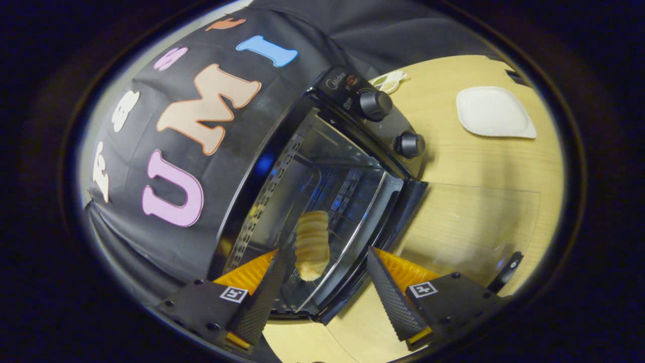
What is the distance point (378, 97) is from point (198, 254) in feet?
2.821

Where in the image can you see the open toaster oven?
(352, 126)

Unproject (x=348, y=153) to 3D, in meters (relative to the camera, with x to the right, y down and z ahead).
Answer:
(0.028, -0.049, 0.198)

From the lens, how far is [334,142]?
0.186m

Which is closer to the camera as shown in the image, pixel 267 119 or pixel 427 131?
pixel 427 131

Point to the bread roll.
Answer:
[312, 244]

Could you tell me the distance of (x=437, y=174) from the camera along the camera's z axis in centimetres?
19.3

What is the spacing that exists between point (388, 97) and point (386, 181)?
4.81 inches

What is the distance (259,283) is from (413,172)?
0.202m

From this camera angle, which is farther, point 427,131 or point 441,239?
point 427,131

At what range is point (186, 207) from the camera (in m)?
0.477

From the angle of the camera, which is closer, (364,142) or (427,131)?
(364,142)

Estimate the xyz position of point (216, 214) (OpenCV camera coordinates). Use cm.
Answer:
(-44.0, 12.1, 54.8)

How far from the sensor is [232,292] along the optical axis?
2.35 inches

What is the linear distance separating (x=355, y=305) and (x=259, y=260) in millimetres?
168

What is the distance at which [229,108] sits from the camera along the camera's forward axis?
483 mm

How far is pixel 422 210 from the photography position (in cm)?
18.6

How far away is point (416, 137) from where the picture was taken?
158 millimetres

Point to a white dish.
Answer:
(494,112)

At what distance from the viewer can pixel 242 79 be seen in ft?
1.514
